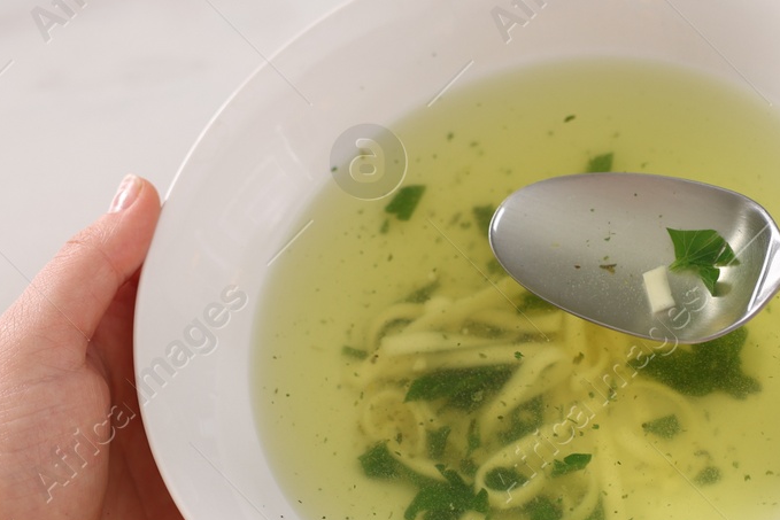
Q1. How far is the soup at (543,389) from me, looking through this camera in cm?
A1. 39.9

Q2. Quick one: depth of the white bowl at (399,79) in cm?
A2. 39.5

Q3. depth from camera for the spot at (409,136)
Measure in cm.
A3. 40.8

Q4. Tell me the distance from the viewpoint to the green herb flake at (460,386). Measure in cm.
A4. 39.9

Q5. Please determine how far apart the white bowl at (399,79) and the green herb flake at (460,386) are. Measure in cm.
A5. 8.2

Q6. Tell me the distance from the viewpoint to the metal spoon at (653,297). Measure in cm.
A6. 38.8

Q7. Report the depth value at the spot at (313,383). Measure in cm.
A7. 39.2

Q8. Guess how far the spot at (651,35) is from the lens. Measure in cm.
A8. 39.5

